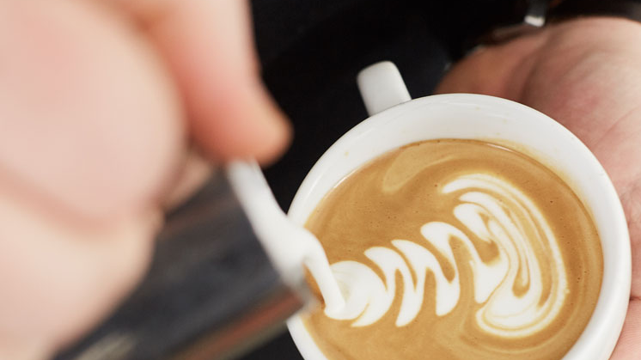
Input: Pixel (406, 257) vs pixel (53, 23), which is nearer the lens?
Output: Pixel (53, 23) is nearer the lens.
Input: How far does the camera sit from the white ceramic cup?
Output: 29 centimeters from the camera.
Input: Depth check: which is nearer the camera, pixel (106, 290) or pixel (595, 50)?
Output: That's pixel (106, 290).
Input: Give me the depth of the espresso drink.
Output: About 29 centimeters from the camera.
